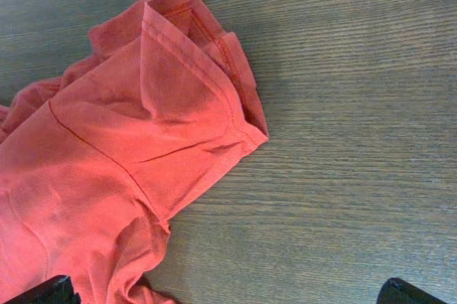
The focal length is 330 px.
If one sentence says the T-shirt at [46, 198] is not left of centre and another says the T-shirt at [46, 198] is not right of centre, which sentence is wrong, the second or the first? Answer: the first
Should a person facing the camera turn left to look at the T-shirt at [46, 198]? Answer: no
